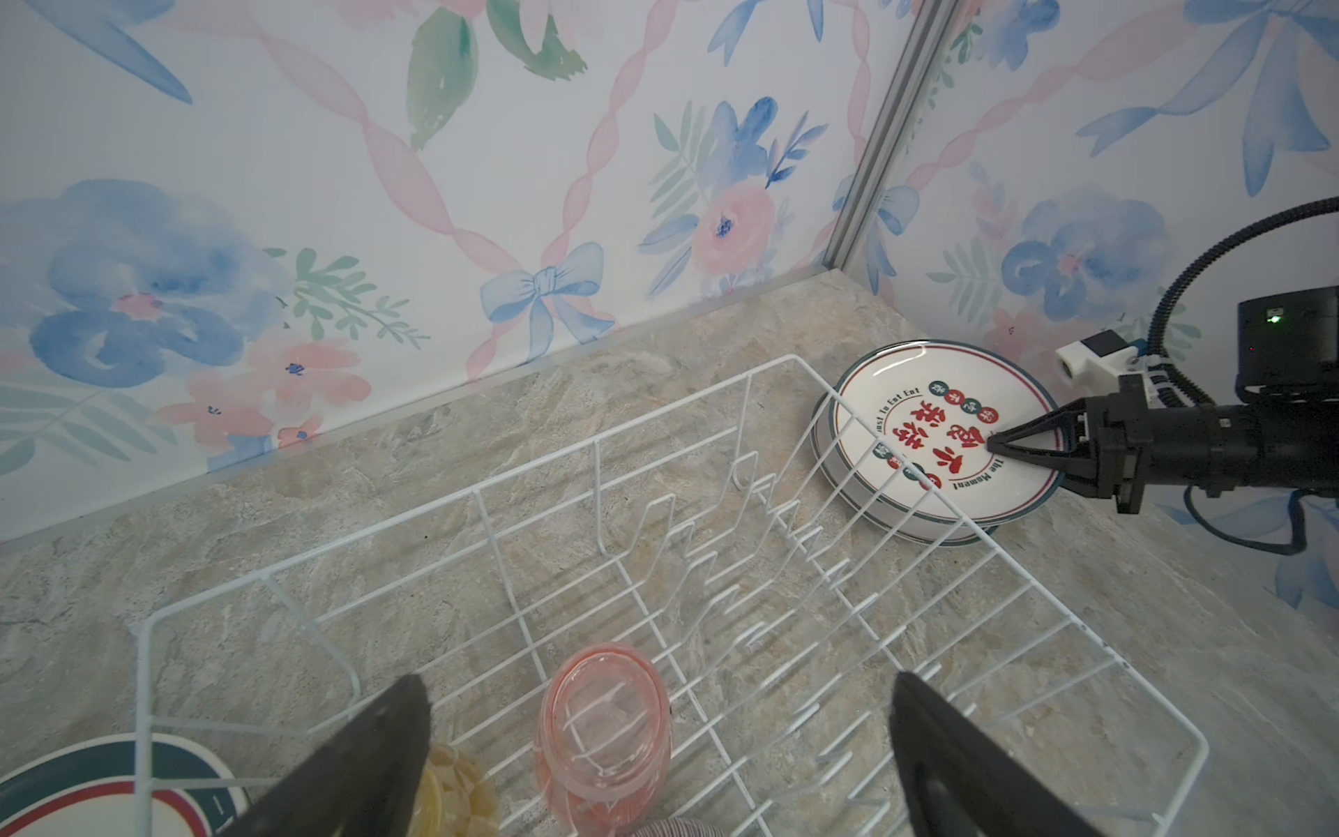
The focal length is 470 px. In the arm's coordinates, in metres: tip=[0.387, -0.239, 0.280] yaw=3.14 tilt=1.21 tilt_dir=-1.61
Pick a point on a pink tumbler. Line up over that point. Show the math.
Pink tumbler: pixel (611, 681)
Spot straight below the gripper: (620, 806)
Error right in the image ≈ -0.007 m
Error up in the image ≈ 0.049 m
Image right, in the arm's axes = (cos(yaw), sin(yaw)) = (cos(3.14), sin(3.14)) = (-1.000, 0.002)
Image up, in the arm's axes = (-sin(yaw), cos(yaw)) = (-0.002, -1.000)
Move = error right × image right + error up × image up = -0.007 × (-1.000, 0.002) + 0.049 × (-0.002, -1.000) = (0.007, -0.049) m
Goal = tip + move = (0.387, -0.239) + (0.007, -0.049) = (0.394, -0.288) m
Length of the move = √(0.007² + (-0.049)²) = 0.049 m
Already lined up (within 0.02 m)? 0.049 ≥ 0.02, so no
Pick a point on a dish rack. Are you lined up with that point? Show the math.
Dish rack: pixel (676, 538)
Spot straight below the gripper: (620, 806)
Error right in the image ≈ 0.046 m
Error up in the image ≈ 0.190 m
Image right, in the arm's axes = (cos(yaw), sin(yaw)) = (cos(3.14), sin(3.14)) = (-1.000, 0.002)
Image up, in the arm's axes = (-sin(yaw), cos(yaw)) = (-0.002, -1.000)
Move = error right × image right + error up × image up = 0.046 × (-1.000, 0.002) + 0.190 × (-0.002, -1.000) = (-0.046, -0.190) m
Goal = tip + move = (0.387, -0.239) + (-0.046, -0.190) = (0.341, -0.429) m
Length of the move = √((-0.046)² + (-0.190)²) = 0.195 m
Lined up (within 0.02 m)? 0.195 ≥ 0.02, so no
